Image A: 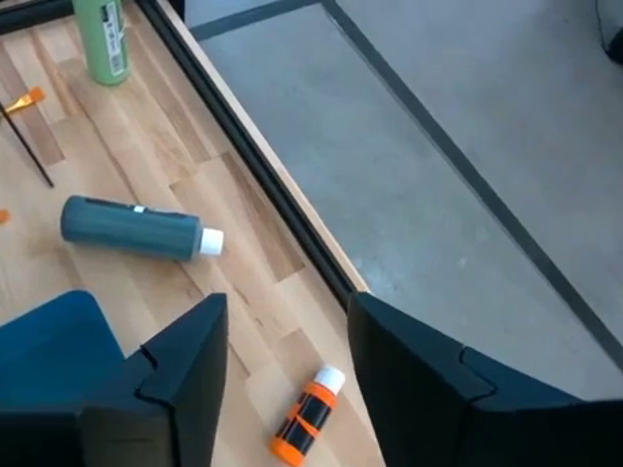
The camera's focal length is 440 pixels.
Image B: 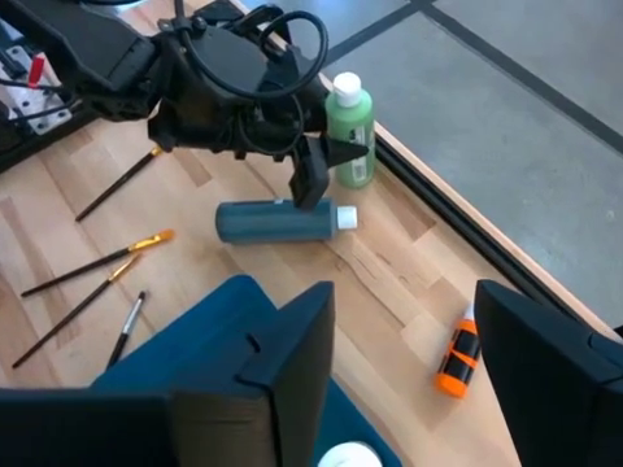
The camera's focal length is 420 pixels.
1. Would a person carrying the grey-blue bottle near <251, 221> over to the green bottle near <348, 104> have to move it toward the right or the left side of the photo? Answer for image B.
right
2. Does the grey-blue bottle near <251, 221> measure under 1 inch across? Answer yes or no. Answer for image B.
no
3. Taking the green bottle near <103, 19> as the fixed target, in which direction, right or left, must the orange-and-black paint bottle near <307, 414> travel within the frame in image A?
left
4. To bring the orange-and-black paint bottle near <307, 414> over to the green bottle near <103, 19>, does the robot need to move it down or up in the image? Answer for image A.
up
